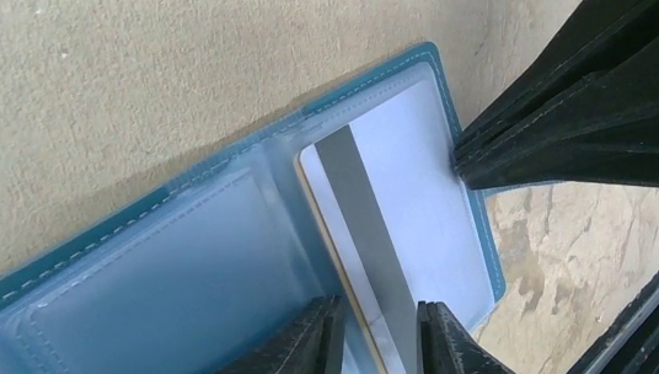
Prompt: need distance the surface at (22, 44) to the surface at (246, 174)
Response: 5.0 cm.

Prompt: What's the range from the camera to the surface at (246, 174)?
Response: 13.5 cm.

Prompt: Please verify whether the lens is less than 7 cm from the surface at (186, 255).
Response: No.

